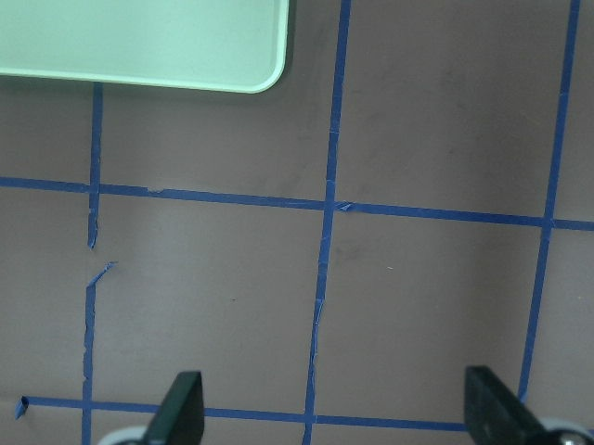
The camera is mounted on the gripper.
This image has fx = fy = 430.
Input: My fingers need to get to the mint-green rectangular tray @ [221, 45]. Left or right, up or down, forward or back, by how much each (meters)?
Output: 0.092 meters left, then 0.206 meters up, then 0.289 meters forward
